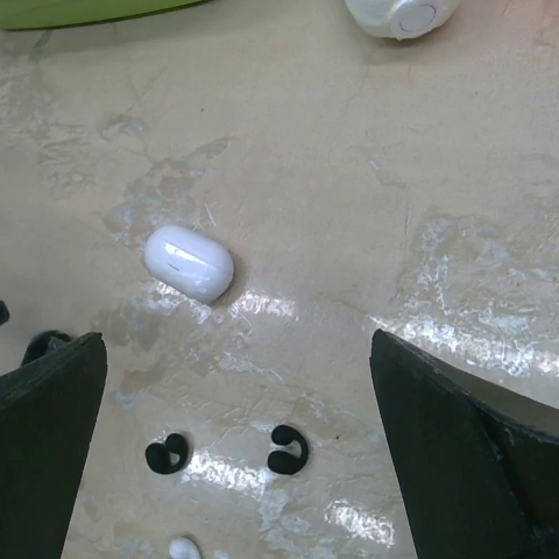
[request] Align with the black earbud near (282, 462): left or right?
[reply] right
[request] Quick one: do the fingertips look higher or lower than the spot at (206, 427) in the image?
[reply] higher
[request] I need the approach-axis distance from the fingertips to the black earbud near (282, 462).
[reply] 7 mm
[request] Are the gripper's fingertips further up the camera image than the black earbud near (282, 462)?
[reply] yes
